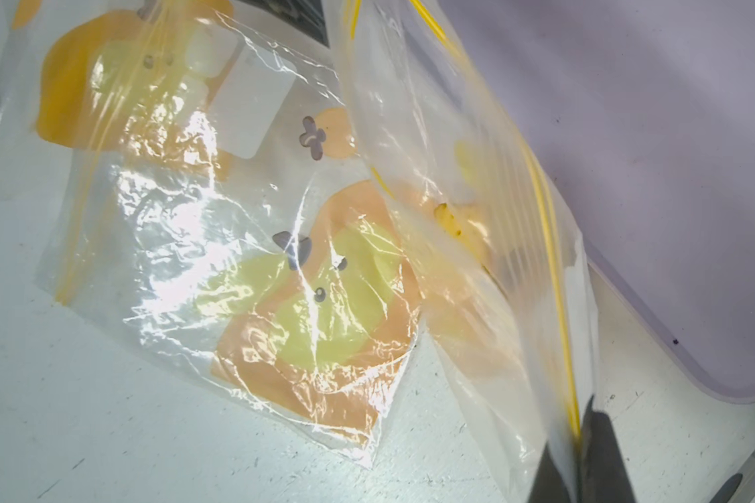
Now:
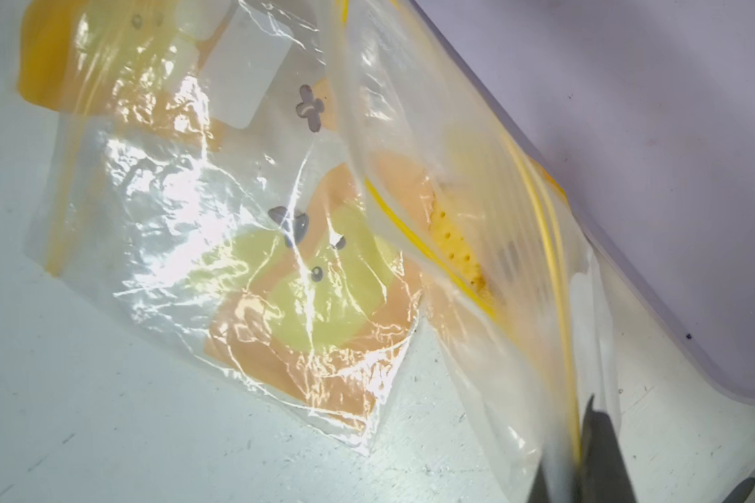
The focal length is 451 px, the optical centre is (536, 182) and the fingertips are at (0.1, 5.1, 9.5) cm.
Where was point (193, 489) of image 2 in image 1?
out of view
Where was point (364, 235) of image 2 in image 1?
[365, 256]
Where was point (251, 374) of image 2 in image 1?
[257, 393]
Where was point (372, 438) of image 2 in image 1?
[374, 451]
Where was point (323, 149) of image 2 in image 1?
[325, 176]
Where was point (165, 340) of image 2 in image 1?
[173, 363]
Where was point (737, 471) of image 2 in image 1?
[725, 468]
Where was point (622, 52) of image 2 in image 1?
[606, 77]
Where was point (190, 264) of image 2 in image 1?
[197, 289]
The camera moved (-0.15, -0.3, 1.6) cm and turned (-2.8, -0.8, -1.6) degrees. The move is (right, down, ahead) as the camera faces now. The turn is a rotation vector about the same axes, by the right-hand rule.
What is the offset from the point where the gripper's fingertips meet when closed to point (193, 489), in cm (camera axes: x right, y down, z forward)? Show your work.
Same point in image 1: out of view, so can't triangulate
Depth by eye ≈ 22.0 cm
Right of the camera ≈ -16.9 cm
Down from the camera ≈ 14.0 cm
Offset = (right, down, depth) - fingertips = (-16.9, 14.0, 22.0) - (0.1, 5.1, 9.5) = (-17.0, 8.9, 12.5) cm
Between the fingers? no
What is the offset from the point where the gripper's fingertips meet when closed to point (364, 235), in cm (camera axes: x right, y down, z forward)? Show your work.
Same point in image 1: (365, 256)
Lens distortion: small
Without the rotation = (365, 256) rotated by (2.8, 0.8, 1.6) degrees = (372, 229)
Disparity in x = 372 - 364 = 8 px, too small to triangulate
Depth by eye ≈ 24.7 cm
Right of the camera ≈ -9.4 cm
Down from the camera ≈ 2.7 cm
Offset = (right, down, depth) - fingertips = (-9.4, 2.7, 24.7) - (0.1, 5.1, 9.5) = (-9.5, -2.4, 15.2) cm
Between the fingers? no
